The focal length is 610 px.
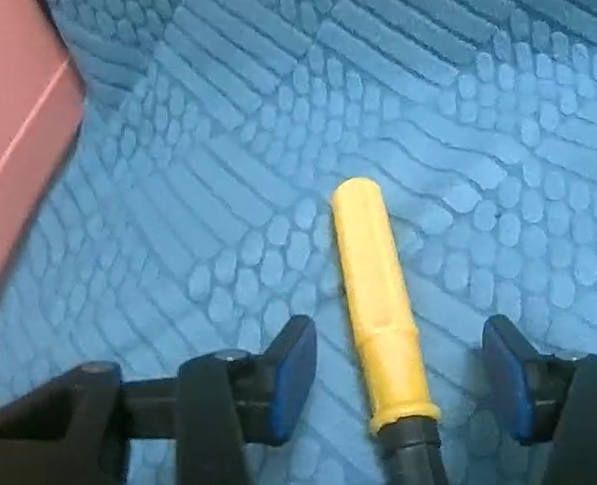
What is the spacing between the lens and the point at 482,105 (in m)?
0.24

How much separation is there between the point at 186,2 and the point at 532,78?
16.5 centimetres

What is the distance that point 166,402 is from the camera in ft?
0.30

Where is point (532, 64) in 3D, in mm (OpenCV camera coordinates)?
(100, -77, 236)

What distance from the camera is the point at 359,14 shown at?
248 mm

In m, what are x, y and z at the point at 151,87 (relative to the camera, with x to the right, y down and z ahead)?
(-0.081, -0.082, 0.311)

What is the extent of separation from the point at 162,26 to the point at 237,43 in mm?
43

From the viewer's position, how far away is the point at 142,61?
305 mm

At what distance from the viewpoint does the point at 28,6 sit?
11.76 inches

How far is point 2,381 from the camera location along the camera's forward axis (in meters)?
0.27

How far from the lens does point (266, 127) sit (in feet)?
0.93

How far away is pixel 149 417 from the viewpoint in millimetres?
91

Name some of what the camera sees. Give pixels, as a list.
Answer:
- blue cushion (594, 169)
- screwdriver (379, 334)
